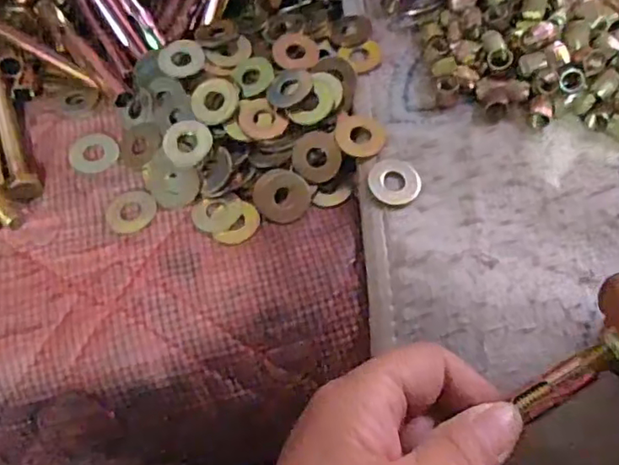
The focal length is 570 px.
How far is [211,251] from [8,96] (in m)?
0.148

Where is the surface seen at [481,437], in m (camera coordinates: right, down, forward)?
(0.056, 0.066, 0.186)

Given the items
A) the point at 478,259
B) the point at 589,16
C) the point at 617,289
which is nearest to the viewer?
the point at 617,289

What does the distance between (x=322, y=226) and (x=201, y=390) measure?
0.092m

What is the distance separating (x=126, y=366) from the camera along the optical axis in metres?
0.255

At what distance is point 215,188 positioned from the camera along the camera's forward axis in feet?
0.939

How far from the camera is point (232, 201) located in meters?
0.285

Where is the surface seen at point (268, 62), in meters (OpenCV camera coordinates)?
(-0.022, -0.090, 0.301)

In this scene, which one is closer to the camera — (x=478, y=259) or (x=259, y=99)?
(x=478, y=259)

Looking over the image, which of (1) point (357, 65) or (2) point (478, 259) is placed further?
(1) point (357, 65)

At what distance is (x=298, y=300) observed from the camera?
0.255 m

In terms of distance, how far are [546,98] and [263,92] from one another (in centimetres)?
14.2

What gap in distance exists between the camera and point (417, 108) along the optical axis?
29.2cm

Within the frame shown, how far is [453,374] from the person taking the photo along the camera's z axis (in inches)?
7.98

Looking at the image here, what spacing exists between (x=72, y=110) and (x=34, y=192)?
5.5 cm

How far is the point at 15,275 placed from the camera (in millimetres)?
271

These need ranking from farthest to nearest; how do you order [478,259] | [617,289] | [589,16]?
[589,16] → [478,259] → [617,289]

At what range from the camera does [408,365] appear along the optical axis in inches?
7.70

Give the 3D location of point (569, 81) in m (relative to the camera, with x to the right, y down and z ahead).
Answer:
(0.129, -0.075, 0.277)

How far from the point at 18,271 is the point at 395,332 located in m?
0.177

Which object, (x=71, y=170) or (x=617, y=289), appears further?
(x=71, y=170)

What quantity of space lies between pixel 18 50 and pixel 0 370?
17.2 centimetres

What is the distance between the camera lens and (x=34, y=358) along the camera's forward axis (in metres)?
0.257
